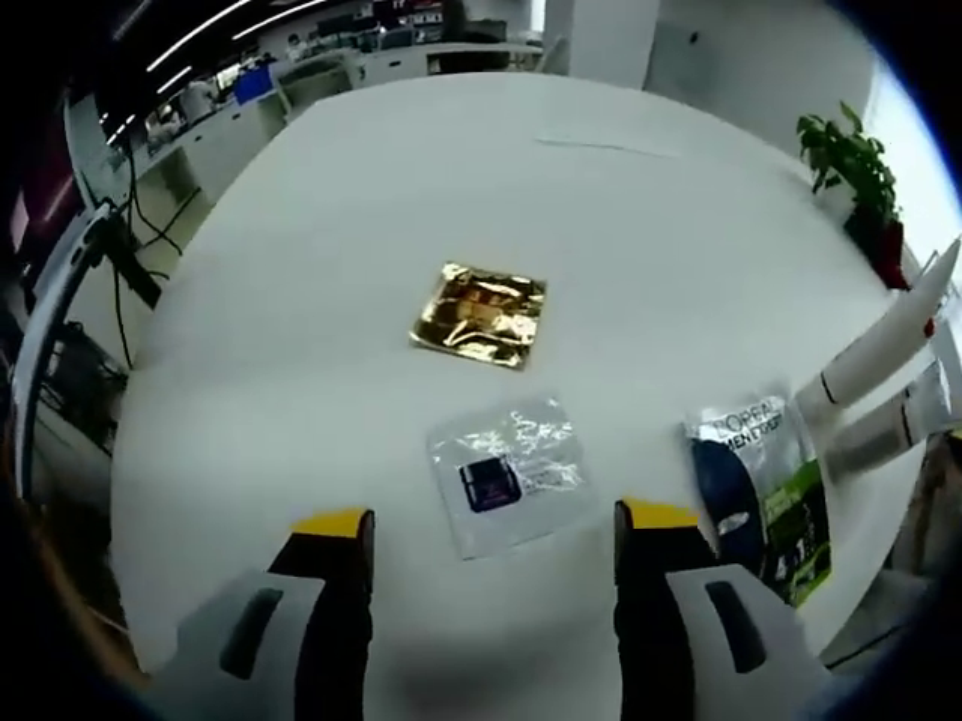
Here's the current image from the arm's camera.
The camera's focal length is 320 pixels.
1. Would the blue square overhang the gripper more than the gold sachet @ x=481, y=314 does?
no
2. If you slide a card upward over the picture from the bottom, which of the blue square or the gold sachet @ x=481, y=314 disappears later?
the gold sachet
